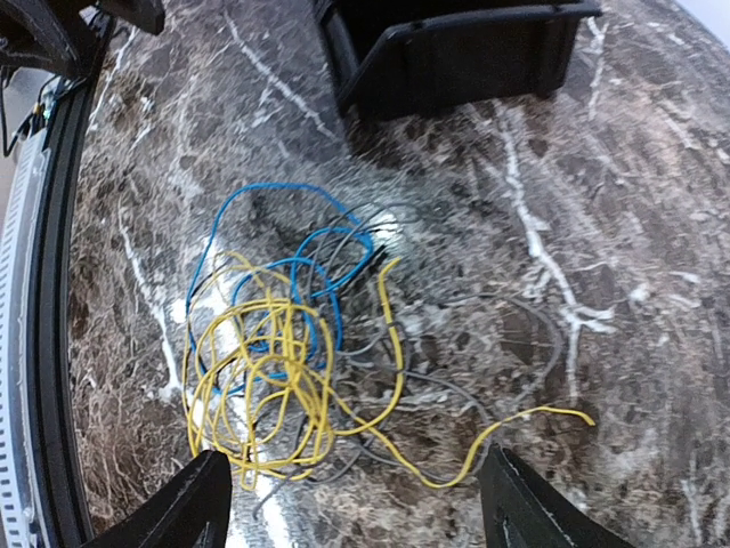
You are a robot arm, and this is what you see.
Would the fingertips overshoot the level of the black three-compartment bin @ 404,56 were the gripper moved 69 mm forward along its axis?
Options: Yes | No
Answer: No
Does the black three-compartment bin @ 404,56 appear to the left or to the right of the black edge rail @ 70,530 in the frame?
Options: left | right
Answer: right
Which way does the black edge rail @ 70,530 have to go in the picture to reach the black three-compartment bin @ 404,56? Up or down?
Options: down | up
Answer: up
